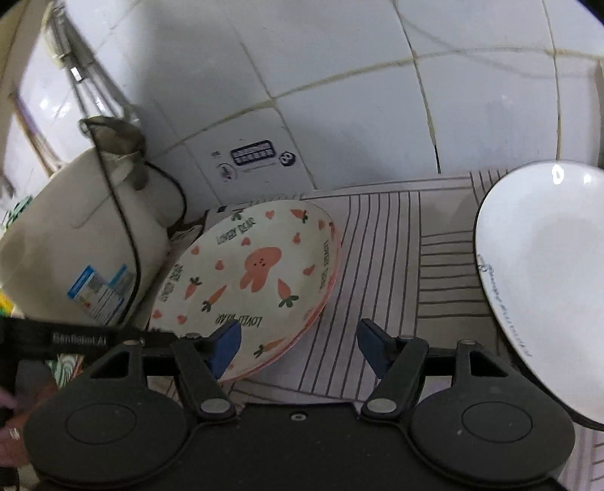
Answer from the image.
**Question:** How distant is the surface at (417, 369) from the surface at (473, 130)? Report lengths in cm. Return JSON.
**Answer:** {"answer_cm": 26.2}

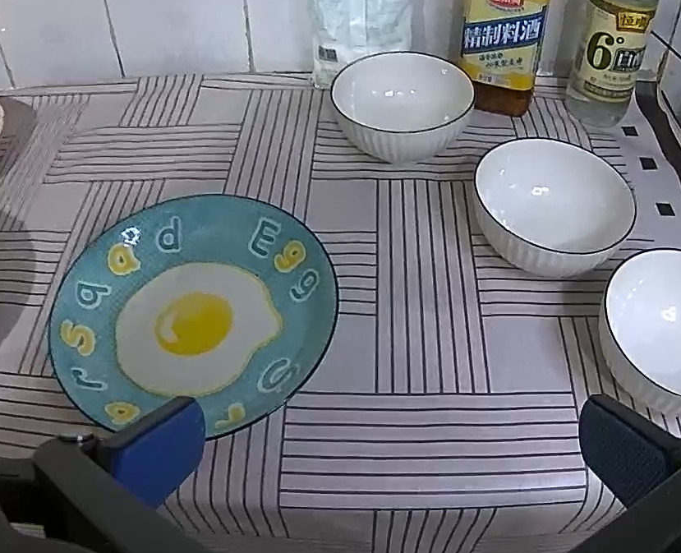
**Question:** How distant is the surface at (20, 39) from the surface at (421, 551)? Report lengths in cm. Return JSON.
**Answer:** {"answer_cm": 65.5}

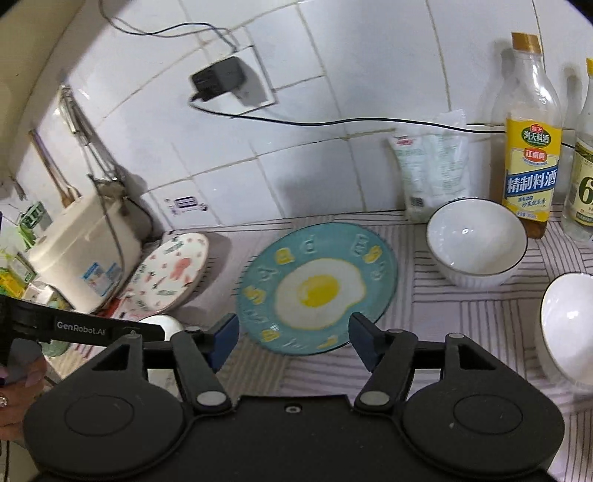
**Question:** How distant is the surface at (240, 69) from the surface at (444, 142)? Report lengths in cm. Return JSON.
**Answer:** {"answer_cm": 28.2}

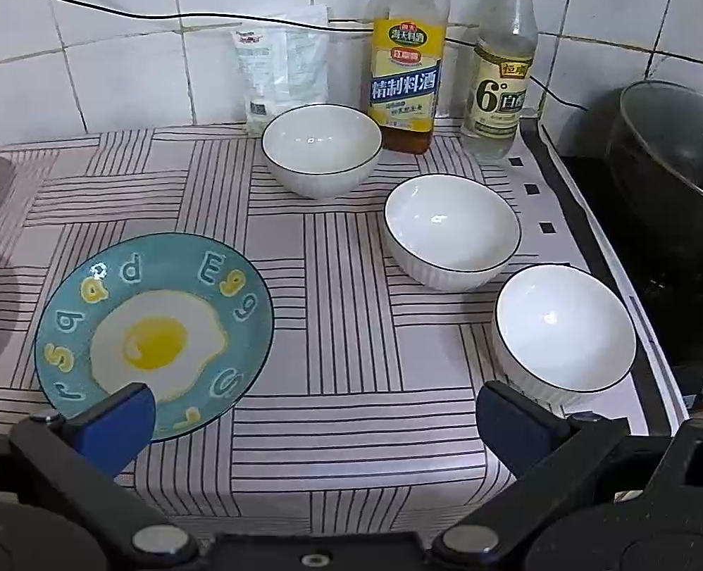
**Question:** How distant is the surface at (470, 255) from the surface at (601, 53)? Report lengths in cm. Return JSON.
**Answer:** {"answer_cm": 36.3}

